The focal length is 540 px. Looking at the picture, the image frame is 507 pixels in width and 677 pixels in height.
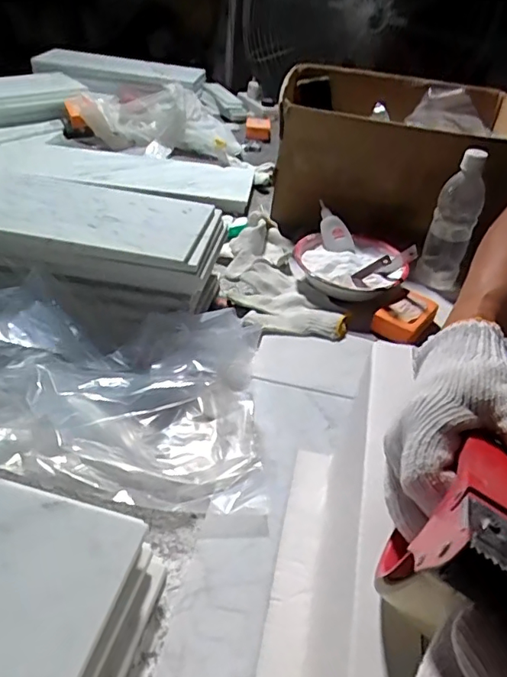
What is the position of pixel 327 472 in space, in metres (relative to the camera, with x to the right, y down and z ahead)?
(0.075, 0.137, 0.549)

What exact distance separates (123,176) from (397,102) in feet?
1.801

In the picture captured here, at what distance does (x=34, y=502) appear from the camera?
0.428 m

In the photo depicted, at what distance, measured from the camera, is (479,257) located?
411 mm

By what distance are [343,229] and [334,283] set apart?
11.8 cm

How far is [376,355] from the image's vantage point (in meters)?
0.456

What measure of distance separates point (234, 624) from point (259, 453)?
173mm

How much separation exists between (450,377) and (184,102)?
41.61 inches

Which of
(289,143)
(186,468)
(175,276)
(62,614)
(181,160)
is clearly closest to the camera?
(62,614)

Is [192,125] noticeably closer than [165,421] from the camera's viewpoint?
No

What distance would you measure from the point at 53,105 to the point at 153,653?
123.9 cm

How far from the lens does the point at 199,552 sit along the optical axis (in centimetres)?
48.2

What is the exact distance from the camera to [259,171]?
1.072 m

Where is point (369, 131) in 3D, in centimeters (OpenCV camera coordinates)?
(19.4, -34.5, 89.4)

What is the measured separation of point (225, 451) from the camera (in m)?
0.570

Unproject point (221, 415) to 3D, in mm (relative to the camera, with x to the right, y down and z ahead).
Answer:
(-36, 87, 609)

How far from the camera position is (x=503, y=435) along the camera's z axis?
0.896 ft

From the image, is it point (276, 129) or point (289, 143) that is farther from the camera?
point (276, 129)

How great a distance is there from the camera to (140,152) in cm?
115.5

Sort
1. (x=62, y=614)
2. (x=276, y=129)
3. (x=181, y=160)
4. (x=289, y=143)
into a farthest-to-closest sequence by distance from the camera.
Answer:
(x=276, y=129), (x=181, y=160), (x=289, y=143), (x=62, y=614)

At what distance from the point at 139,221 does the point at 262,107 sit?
0.860 metres

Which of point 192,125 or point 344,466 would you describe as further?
point 192,125

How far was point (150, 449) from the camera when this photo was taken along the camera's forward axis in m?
0.563
